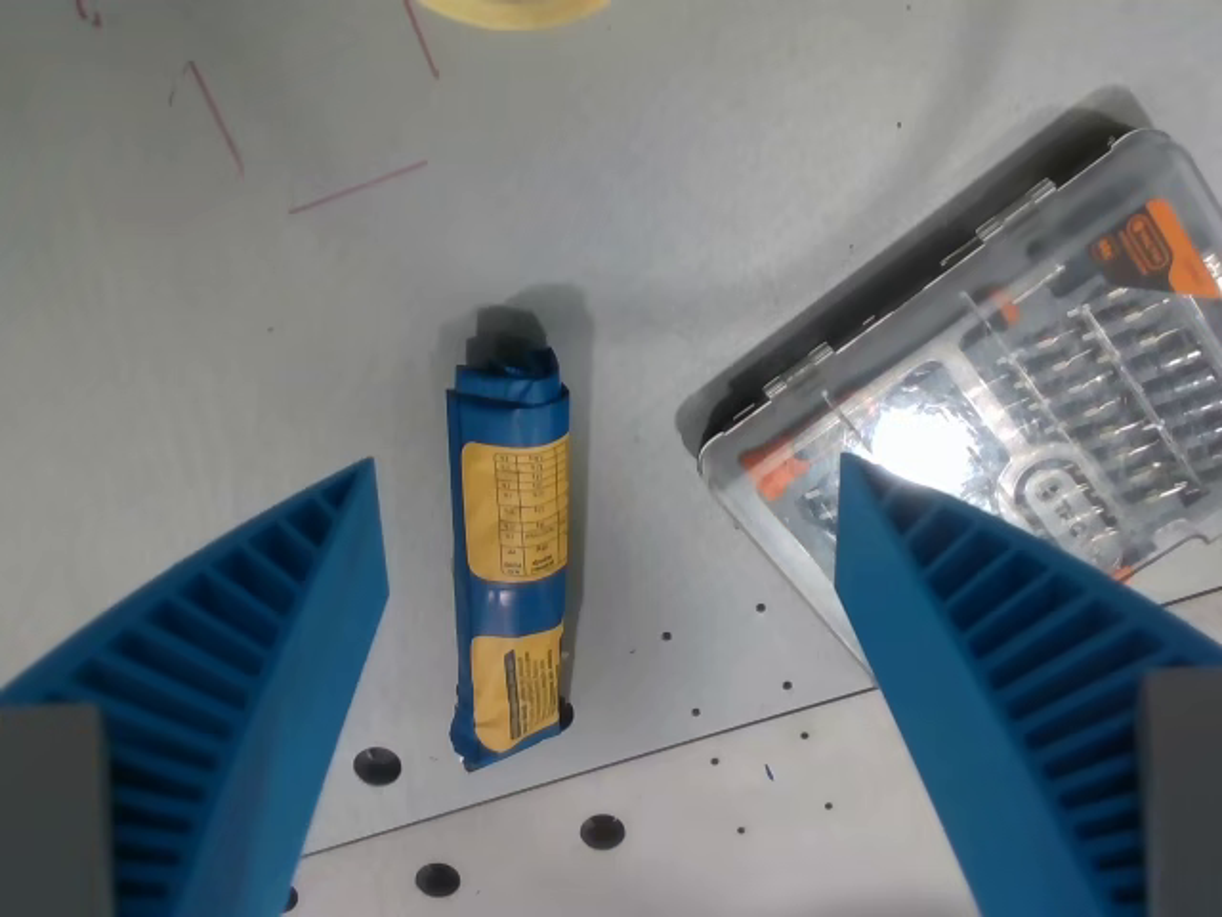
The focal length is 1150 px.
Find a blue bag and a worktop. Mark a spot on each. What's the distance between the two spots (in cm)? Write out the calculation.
Blue bag: at (512, 581), depth ≈ 37.9 cm
Worktop: at (764, 249), depth ≈ 36.3 cm
Offset in the image plane ≈ 13.3 cm
Depth offset = 37.9 − 36.3 = 1.6 cm
Total distance = √(offset in the image plane² + depth offset²) = √(13.3² + 1.6²) = 13.4 cm
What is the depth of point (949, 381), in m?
0.36
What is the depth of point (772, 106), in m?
0.34
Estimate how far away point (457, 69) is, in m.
0.34
